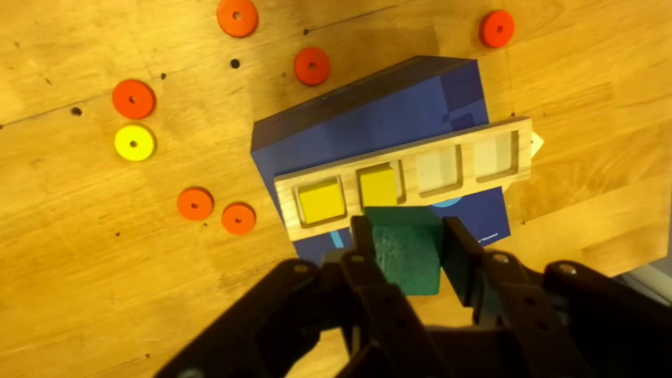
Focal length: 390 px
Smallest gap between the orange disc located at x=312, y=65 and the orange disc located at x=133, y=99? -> roughly 14 centimetres
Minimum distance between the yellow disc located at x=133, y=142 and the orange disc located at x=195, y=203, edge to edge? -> roughly 5 centimetres
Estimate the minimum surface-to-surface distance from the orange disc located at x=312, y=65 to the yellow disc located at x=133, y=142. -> roughly 15 centimetres
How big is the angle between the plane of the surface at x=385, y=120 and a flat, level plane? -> roughly 0°
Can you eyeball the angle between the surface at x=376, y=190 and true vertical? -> roughly 88°
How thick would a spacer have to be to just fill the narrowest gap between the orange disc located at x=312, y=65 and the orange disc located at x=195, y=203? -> roughly 15 centimetres
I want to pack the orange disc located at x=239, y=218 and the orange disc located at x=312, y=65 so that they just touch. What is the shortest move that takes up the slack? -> roughly 15 centimetres
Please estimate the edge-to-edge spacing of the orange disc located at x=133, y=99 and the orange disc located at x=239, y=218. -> roughly 12 centimetres
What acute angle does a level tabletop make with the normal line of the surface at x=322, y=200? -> roughly 88°
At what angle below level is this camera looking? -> roughly 67°
